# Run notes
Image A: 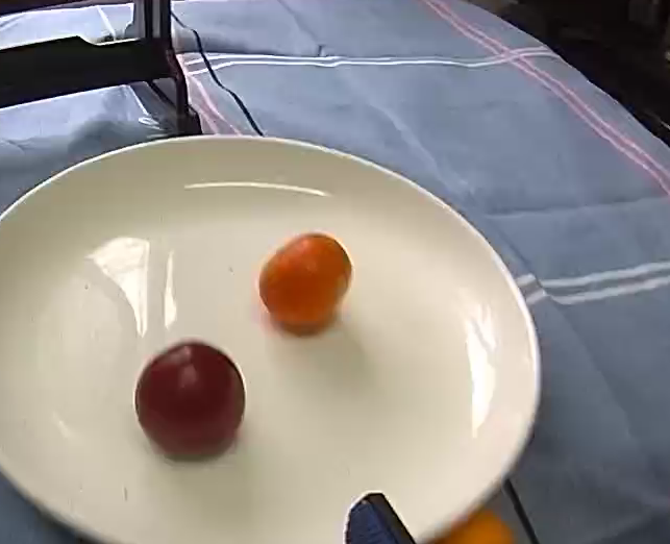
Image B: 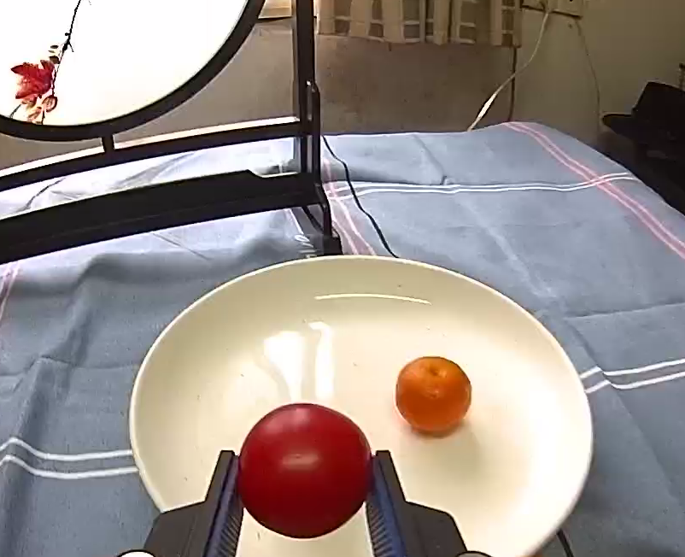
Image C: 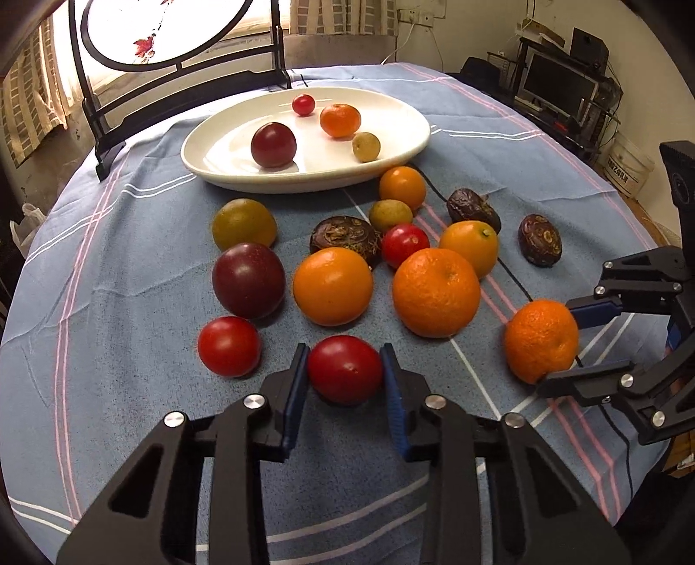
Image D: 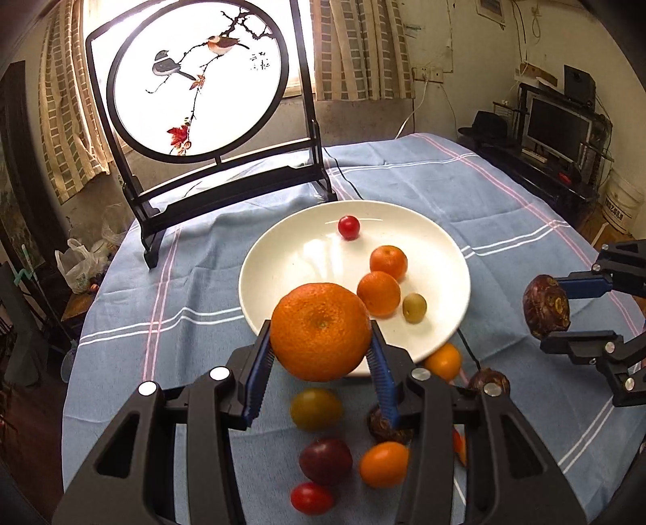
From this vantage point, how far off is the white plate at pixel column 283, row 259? about 31.5 cm
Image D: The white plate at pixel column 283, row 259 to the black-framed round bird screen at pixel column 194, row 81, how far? about 31.2 cm
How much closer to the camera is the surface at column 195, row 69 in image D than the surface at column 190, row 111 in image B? 80.6 cm
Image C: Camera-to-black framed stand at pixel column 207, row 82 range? about 30.5 cm
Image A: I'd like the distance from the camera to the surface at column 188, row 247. about 32.3 cm
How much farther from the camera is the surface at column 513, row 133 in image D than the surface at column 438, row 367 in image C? 87.4 cm
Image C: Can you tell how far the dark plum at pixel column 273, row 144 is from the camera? about 19.3 cm
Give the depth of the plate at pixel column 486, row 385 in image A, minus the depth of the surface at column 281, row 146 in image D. -11.0 cm
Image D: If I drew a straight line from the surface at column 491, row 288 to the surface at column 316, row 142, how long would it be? about 35.0 cm
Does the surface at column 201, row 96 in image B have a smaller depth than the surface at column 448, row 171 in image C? nope
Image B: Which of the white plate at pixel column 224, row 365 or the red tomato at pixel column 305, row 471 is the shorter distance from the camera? the red tomato
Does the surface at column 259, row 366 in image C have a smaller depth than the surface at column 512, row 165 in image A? yep
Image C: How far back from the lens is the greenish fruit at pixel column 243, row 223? about 14.6 cm
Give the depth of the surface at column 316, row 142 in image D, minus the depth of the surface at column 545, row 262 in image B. -6.8 cm
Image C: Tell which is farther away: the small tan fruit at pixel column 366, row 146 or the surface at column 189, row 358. the small tan fruit at pixel column 366, row 146
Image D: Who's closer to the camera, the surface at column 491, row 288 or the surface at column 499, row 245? the surface at column 491, row 288
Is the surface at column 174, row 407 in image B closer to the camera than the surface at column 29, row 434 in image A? nope
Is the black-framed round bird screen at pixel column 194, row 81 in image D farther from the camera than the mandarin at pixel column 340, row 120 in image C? yep
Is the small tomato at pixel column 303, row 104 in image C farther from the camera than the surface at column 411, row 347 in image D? yep
